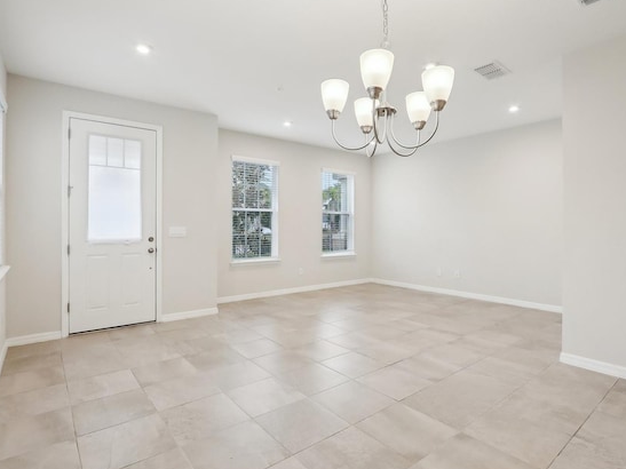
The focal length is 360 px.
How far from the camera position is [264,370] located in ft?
10.1

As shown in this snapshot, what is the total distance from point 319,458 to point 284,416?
472 mm

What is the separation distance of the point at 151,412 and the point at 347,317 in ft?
9.46

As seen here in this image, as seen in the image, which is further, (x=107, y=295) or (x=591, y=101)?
(x=107, y=295)

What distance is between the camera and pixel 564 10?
2534mm

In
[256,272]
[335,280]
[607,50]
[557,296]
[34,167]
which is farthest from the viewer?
[335,280]

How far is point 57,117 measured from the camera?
3.94 meters

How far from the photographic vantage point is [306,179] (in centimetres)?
672

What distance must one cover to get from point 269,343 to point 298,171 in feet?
12.0

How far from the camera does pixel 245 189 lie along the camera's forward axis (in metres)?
6.08

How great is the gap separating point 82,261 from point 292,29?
336cm

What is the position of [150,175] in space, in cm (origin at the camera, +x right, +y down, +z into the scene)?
(-202, -73, 451)

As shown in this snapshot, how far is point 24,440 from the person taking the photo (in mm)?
2088

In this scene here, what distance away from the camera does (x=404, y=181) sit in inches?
282

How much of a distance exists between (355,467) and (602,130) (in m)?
3.20

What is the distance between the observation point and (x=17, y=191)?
3.73m

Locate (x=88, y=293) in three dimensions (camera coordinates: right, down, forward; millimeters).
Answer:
(-2563, 674, 4163)

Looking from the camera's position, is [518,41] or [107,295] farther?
[107,295]

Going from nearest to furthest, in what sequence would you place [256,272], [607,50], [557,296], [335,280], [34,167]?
[607,50], [34,167], [557,296], [256,272], [335,280]

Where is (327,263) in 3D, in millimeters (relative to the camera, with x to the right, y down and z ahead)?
(299, 579, 7115)

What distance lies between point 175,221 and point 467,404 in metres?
3.88

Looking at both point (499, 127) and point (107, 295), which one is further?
point (499, 127)

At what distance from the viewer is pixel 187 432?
7.03 feet
